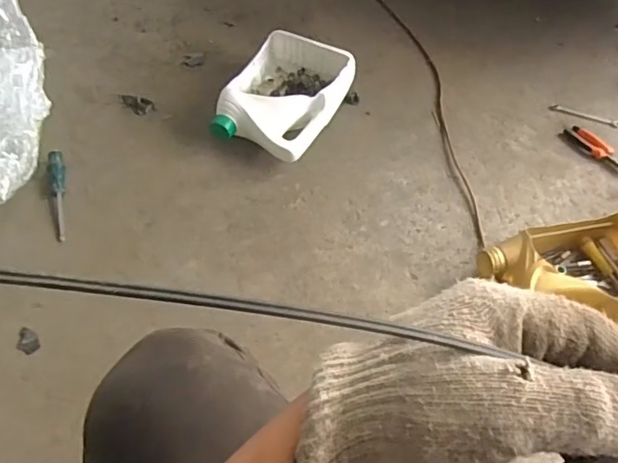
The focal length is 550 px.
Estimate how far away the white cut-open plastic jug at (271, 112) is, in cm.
115.0
